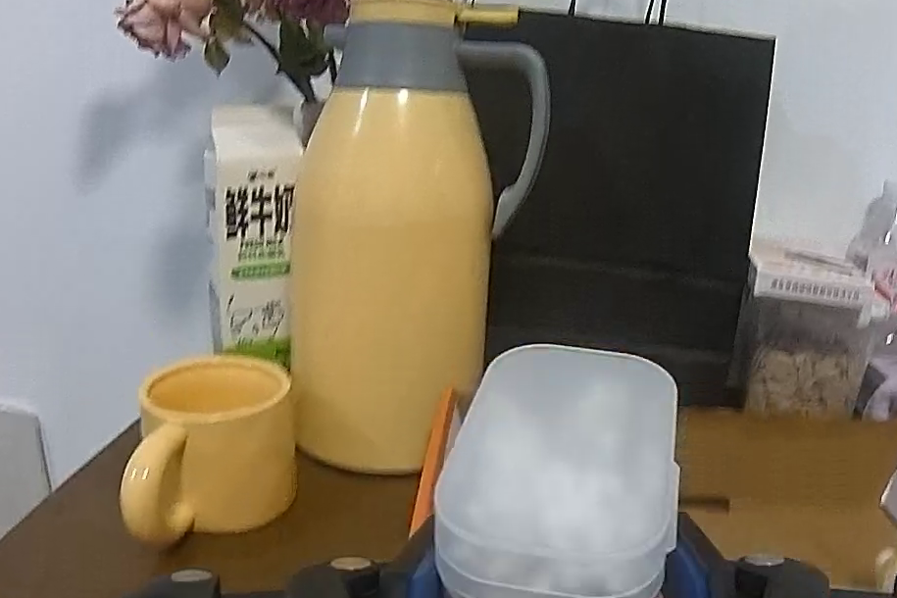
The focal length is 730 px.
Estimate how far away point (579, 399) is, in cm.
14.1
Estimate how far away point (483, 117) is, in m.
0.563
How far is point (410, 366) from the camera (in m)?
0.464
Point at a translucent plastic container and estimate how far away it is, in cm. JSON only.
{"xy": [556, 493], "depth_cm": 12.3}
